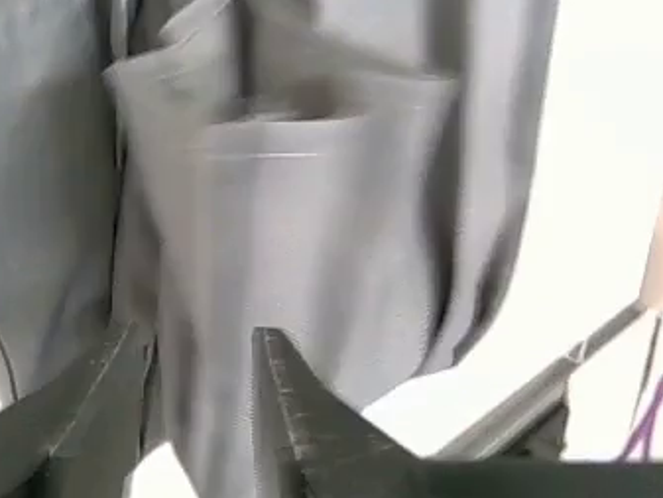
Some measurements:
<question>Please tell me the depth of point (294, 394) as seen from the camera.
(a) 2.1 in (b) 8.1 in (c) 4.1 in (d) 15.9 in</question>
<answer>c</answer>
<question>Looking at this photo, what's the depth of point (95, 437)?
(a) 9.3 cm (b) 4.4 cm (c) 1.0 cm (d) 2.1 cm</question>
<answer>a</answer>
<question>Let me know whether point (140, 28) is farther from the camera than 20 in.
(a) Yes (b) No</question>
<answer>b</answer>
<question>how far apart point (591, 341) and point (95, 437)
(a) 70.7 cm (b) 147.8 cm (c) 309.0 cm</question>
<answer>a</answer>
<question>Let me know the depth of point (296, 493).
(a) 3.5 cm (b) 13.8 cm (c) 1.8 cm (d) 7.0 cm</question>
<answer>d</answer>
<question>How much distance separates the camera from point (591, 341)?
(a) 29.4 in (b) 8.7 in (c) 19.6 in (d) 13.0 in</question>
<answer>a</answer>
